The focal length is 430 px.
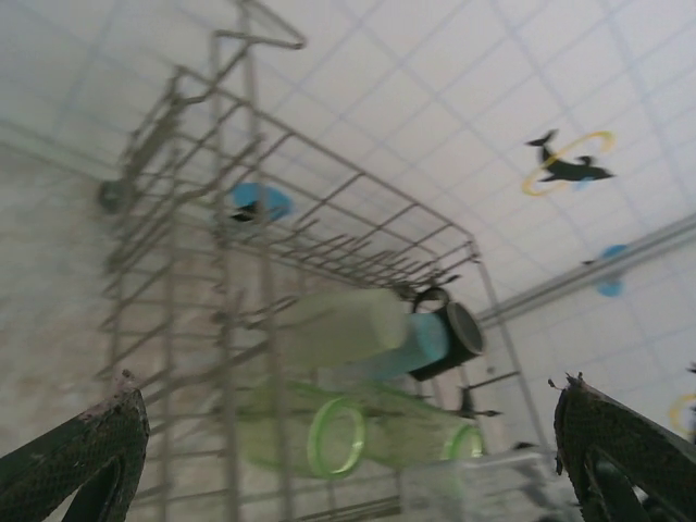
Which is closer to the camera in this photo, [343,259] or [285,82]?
[285,82]

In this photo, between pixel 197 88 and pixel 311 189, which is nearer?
pixel 197 88

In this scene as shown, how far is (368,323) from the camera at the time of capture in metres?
0.385

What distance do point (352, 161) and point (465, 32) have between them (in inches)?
7.37

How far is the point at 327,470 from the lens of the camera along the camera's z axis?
0.325 m

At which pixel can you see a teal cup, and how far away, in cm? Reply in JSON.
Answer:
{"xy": [430, 339], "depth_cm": 47.9}

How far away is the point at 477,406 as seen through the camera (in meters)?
0.777

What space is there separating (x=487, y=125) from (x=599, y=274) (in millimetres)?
496

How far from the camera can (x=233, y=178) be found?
20.57 inches

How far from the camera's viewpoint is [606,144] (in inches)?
22.15

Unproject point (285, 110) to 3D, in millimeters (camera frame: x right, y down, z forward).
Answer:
(-64, -160, 447)

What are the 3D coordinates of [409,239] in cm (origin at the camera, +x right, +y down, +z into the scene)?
(10.1, -3.7, 68.6)

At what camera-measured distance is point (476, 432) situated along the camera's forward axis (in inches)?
15.76

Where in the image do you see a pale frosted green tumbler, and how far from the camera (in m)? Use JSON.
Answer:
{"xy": [343, 323], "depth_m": 0.393}

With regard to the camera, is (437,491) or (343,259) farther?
(343,259)

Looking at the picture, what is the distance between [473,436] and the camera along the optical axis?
15.64 inches

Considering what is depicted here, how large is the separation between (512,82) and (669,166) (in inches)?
13.49

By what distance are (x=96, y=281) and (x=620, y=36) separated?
0.566 m

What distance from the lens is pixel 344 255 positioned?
0.656m
